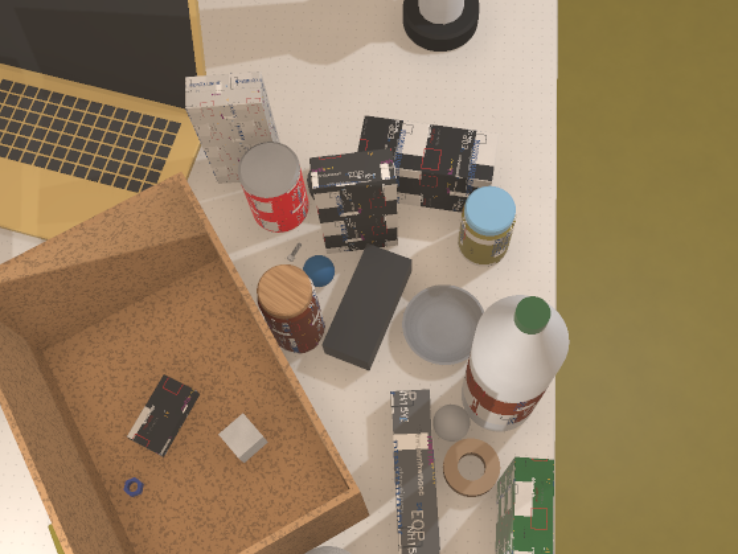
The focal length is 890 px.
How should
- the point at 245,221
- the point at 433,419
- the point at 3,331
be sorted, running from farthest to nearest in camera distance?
the point at 245,221
the point at 433,419
the point at 3,331

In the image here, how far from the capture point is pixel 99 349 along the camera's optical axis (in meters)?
1.09

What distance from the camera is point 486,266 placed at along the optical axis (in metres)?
1.11

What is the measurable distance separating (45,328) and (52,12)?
1.317ft

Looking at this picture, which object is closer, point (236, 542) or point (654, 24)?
point (236, 542)

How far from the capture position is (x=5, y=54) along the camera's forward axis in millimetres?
1212

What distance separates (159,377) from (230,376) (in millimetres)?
87

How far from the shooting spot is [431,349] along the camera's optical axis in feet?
3.53

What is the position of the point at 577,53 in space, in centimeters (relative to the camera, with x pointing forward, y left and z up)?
(206.1, -47.7, 51.1)

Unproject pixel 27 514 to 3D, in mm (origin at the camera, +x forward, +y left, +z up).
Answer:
(1030, 399, -278)

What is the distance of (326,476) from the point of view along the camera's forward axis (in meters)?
1.03

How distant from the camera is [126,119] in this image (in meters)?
1.20

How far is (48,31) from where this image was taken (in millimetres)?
1156

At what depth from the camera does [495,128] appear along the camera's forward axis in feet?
3.89

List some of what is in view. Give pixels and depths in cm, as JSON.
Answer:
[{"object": "box", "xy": [229, 118], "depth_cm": 102.3}, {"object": "jar", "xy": [291, 308], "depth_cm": 95.1}]

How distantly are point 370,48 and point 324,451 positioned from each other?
55.8cm

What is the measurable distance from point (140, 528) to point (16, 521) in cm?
14.8
